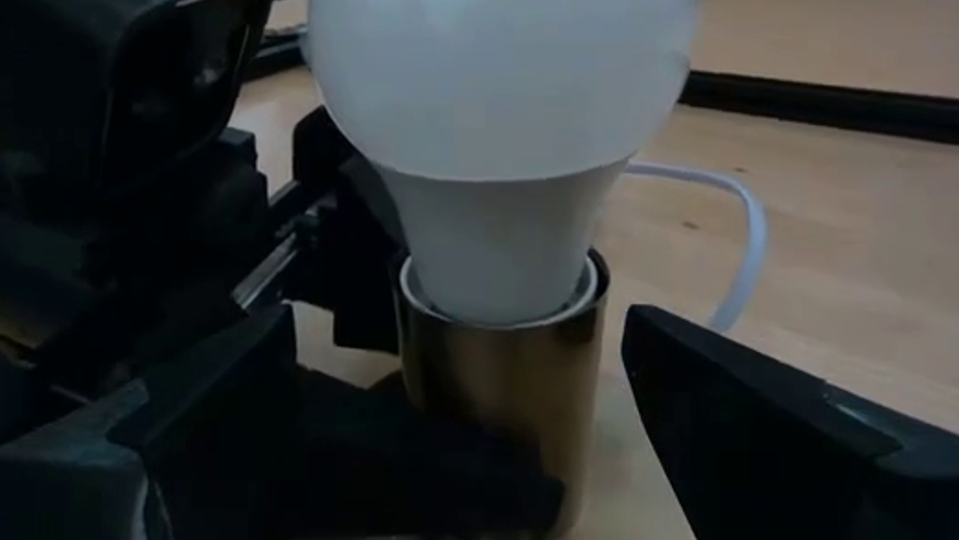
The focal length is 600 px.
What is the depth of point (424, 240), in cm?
10.7
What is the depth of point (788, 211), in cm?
27.7
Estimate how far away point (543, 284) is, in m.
0.11
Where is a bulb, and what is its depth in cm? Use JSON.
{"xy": [503, 2], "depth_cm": 7.8}
